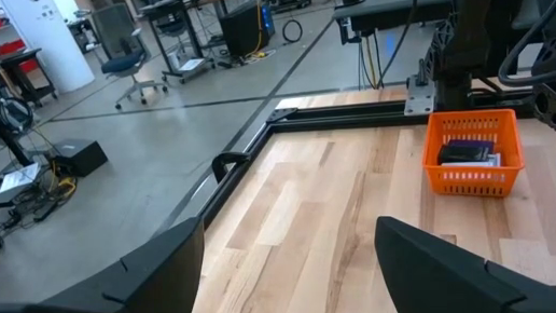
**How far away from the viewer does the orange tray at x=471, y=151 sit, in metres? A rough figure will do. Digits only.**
0.5

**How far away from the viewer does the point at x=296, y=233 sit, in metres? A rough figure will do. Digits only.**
0.5

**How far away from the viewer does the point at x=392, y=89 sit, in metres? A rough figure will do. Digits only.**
0.8

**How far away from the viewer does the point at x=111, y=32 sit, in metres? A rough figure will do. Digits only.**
4.1

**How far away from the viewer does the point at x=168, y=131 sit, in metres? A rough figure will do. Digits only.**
3.5

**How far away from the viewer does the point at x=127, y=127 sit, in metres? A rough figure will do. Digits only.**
3.9

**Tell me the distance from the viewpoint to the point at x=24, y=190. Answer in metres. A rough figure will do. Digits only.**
3.0

